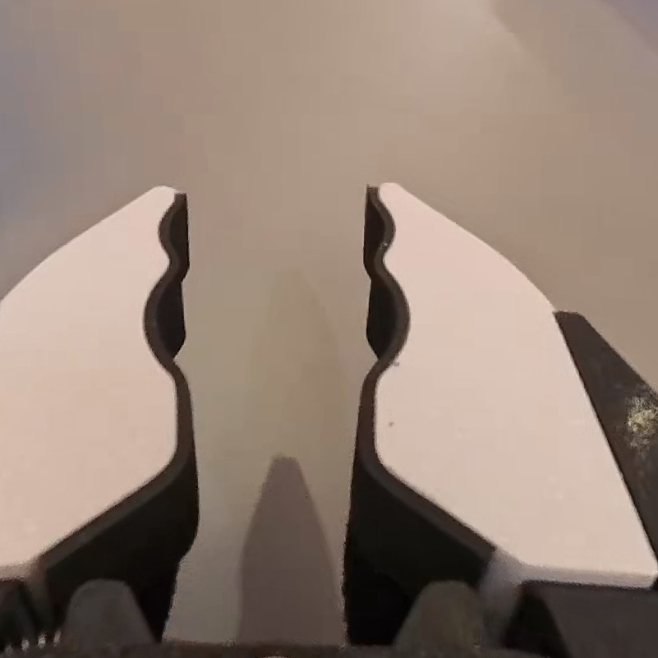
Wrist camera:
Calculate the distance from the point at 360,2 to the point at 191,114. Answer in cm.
Estimated: 12.6 cm.
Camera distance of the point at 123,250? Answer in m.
Depth: 0.102 m.
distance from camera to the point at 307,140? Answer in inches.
The depth is 9.6 in.
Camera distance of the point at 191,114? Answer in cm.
Its depth is about 23.5 cm.
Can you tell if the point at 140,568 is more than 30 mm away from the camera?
Yes
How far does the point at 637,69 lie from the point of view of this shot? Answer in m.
That's 0.338 m.
